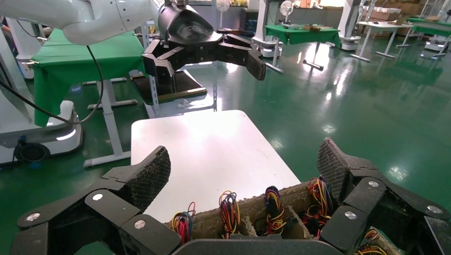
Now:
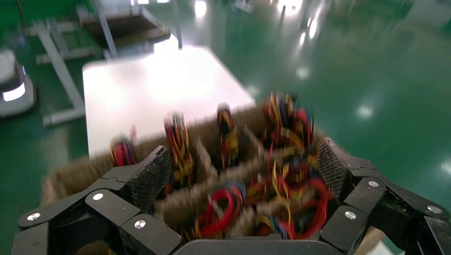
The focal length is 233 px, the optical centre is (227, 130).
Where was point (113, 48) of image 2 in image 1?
[157, 105]
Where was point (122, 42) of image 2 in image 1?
[164, 99]
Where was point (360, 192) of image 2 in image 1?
on the gripper
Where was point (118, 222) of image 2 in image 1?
on the gripper
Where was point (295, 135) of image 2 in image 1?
hidden
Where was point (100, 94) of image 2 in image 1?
[144, 148]
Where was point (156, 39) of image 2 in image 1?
[193, 98]
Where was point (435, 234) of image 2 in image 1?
on the gripper
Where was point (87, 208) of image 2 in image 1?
on the gripper
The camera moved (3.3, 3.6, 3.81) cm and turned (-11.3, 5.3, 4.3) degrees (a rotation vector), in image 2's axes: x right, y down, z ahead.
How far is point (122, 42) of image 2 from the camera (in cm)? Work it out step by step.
Match in image 1: (164, 99)
Lens distortion: small
Corrected for the turn = (164, 99) rotated by (11.3, -5.3, -4.3) degrees = (132, 55)
Parallax in y = 55 − 42 = 13 px
Pixels from centre = 55 − 130 = -75 px
Depth = (focal length × move down − pixels from centre × move ahead) ÷ parallax = (233 × 3.6 − (-75) × 3.81) ÷ 13 = (838.8 − (-285.75)) ÷ 13 = 1124.55 ÷ 13 = 86.5 cm
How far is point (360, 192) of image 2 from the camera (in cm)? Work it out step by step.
Match in image 1: it moves with the camera, so can't triangulate
Estimated depth ≈ 9.0 cm
